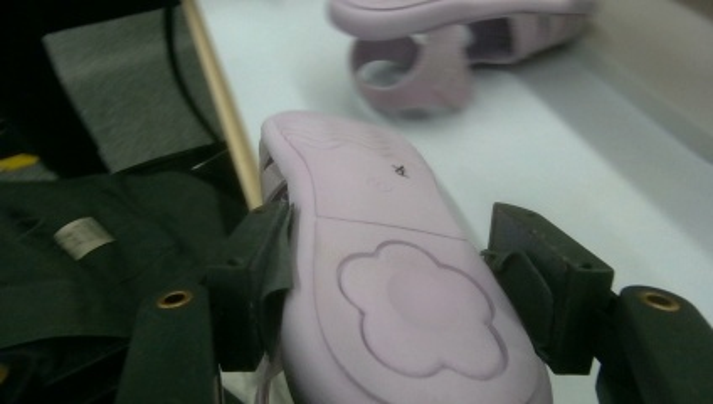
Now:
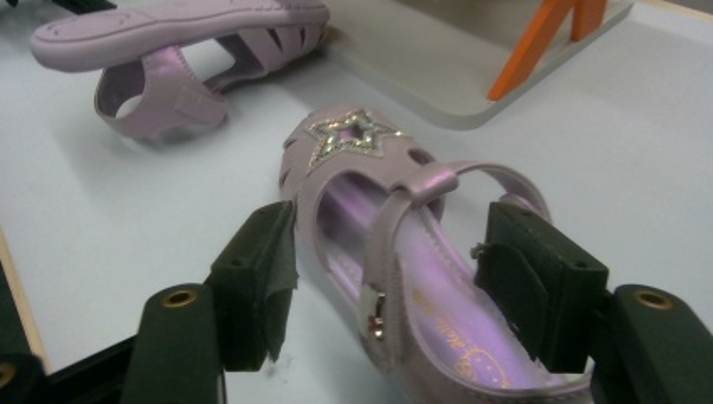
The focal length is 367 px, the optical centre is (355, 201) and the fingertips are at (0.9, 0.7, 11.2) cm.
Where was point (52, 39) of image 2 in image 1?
[361, 6]
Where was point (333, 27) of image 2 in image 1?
[591, 21]
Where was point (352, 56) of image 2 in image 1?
[604, 53]
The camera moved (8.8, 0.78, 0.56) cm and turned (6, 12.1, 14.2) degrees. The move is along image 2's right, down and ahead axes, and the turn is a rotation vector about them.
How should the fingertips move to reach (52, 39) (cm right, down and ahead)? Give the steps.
In image 1: (361, 6)
Lens distortion: small
Without the rotation = (361, 6) rotated by (-6, -12.1, -14.2) degrees = (242, 61)
Disparity in x = 242 − 52 = 190 px
Pixels from centre = 242 − 355 = -113 px
Depth = (focal length × move right − pixels from centre × move ahead) / disparity = (367 × 8.8 − (-113) × 0.56) / 190 = (3229.6 − (-63.28)) / 190 = 3292.88 / 190 = 17.3 cm
Right of the camera = (x − centre x) × depth / focal length = (52 − 355) × 17.3 / 367 = -14.3 cm
Down from the camera = (y − centre y) × depth / focal length = (39 − 201) × 17.3 / 367 = -7.6 cm
Offset = (right, down, depth) − fingertips = (-14.3, -7.6, 17.3) − (0.9, 0.7, 11.2) = (-15.2, -8.3, 6.1) cm
Would the fingertips close on that exact spot? no
